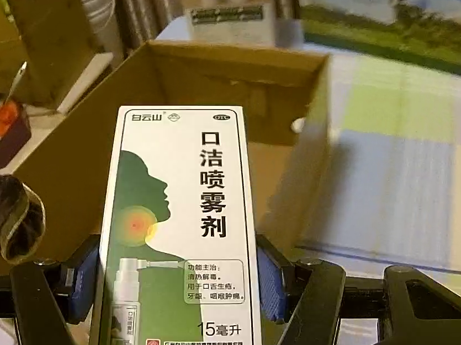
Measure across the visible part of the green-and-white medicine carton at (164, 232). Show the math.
True span ≈ 5.0 cm
Edge pixels: (101, 232), (253, 232)
Span in the image = 253 - 101 = 152 px
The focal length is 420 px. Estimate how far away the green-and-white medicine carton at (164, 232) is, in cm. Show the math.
Distance from the camera = focal length · true span / span in the image = 420 · 5.0 / 152 = 13.8 cm
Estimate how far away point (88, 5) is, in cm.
148.1
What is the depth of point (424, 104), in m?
0.472
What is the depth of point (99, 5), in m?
1.516
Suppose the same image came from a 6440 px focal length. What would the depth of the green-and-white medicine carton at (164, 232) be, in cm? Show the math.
Distance from the camera = focal length · true span / span in the image = 6440 · 5.0 / 152 = 211.8 cm
